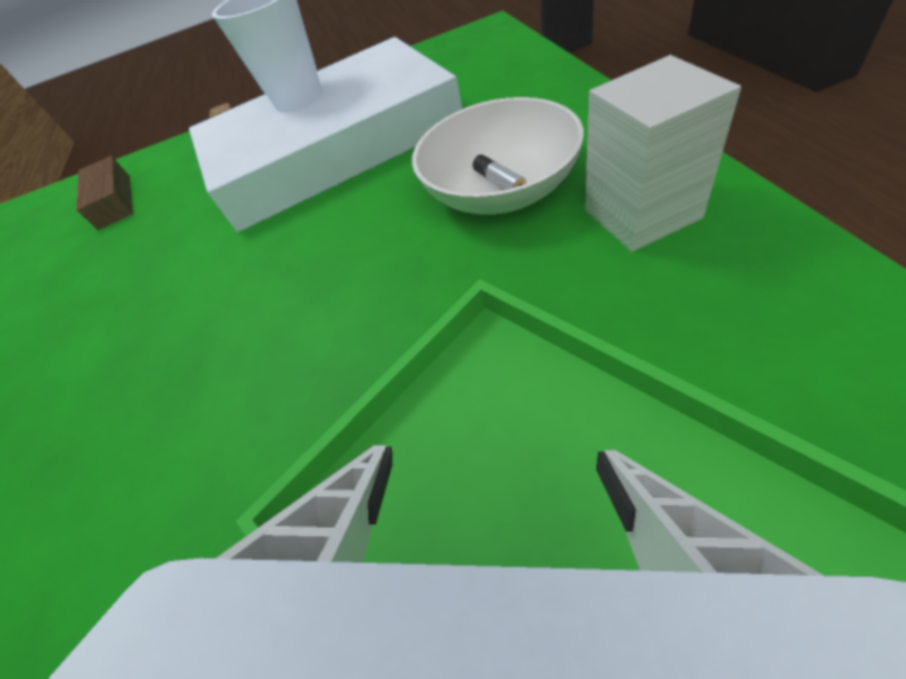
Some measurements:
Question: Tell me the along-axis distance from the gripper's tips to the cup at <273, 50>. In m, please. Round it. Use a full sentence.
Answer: The along-axis distance from the fingertips to the cup at <273, 50> works out to 0.30 m.

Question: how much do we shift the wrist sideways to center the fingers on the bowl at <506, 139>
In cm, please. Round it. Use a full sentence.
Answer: The lateral move that lines the hand up with the bowl at <506, 139> is 2 cm to the right.

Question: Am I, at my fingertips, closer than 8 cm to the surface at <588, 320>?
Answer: No

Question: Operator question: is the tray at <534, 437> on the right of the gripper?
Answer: Yes

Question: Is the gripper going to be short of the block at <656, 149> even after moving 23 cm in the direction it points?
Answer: No

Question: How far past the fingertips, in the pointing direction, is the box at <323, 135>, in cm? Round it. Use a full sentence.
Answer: Along where the gripper points, the separation between its tips and the box at <323, 135> is 28 cm.

